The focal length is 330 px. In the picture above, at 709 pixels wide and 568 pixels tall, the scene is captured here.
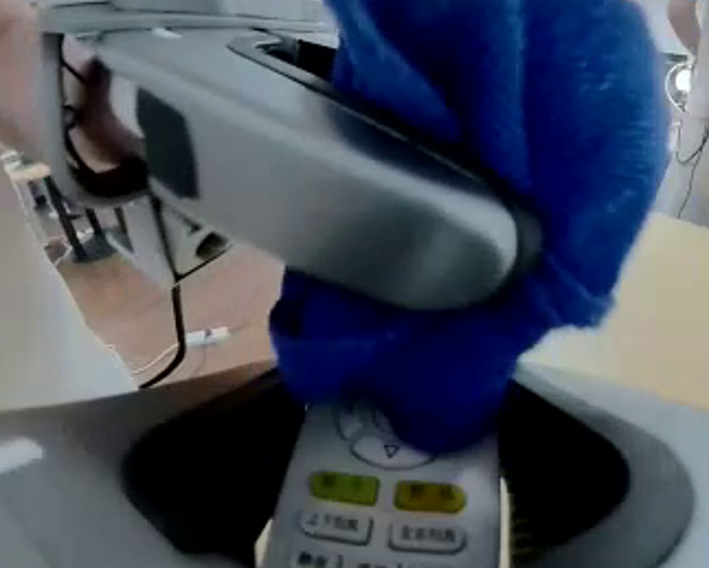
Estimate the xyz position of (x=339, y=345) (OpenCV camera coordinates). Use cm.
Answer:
(-0.4, 1.6, 8.8)

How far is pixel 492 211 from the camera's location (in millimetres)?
55

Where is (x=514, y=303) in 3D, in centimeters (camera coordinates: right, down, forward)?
(3.4, 0.5, 6.7)

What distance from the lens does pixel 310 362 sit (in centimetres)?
9.5

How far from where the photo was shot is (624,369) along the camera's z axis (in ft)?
1.152

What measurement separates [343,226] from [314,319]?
0.117 ft

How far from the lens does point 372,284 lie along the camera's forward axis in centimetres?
6.9

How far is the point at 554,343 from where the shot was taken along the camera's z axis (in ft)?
1.346

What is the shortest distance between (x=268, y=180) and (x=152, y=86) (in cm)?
4.1

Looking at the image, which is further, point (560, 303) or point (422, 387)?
point (422, 387)

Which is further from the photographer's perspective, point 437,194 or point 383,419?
point 383,419

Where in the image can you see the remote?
(378, 553)

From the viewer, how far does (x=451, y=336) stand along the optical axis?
0.257 feet

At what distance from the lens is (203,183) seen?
0.073 meters

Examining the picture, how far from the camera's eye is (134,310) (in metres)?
2.037

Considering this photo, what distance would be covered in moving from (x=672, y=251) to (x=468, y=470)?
0.762 metres

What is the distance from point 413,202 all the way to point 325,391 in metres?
0.058
